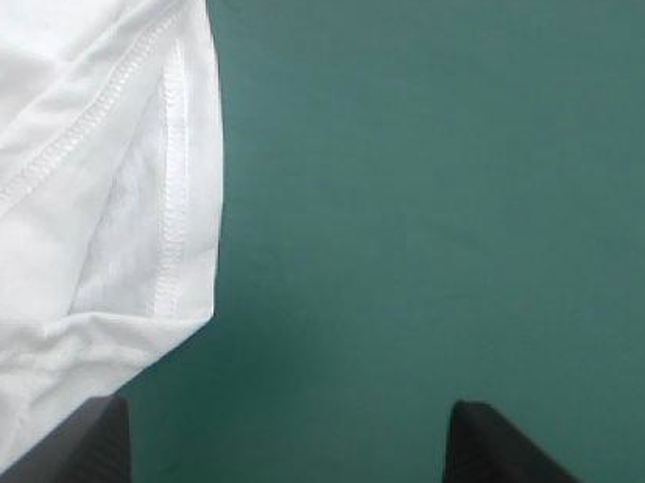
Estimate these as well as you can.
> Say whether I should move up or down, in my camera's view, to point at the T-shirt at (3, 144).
Up.
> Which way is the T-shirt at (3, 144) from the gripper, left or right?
Left.
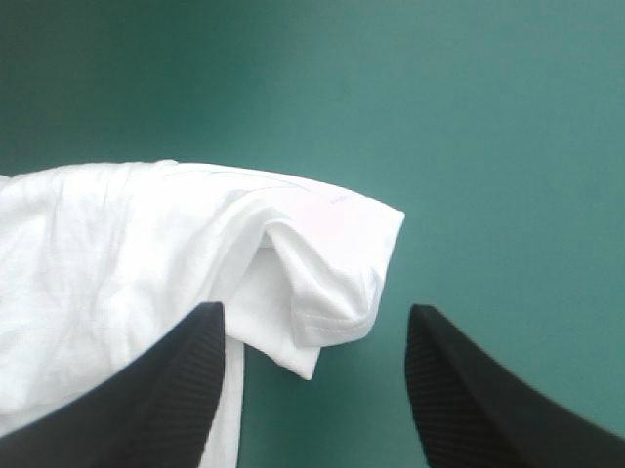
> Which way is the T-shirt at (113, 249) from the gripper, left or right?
Left.
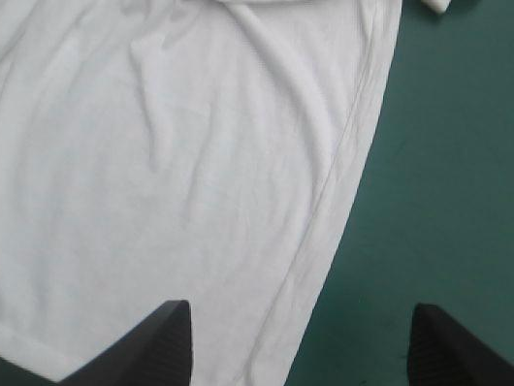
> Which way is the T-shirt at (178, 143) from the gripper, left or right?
Left.
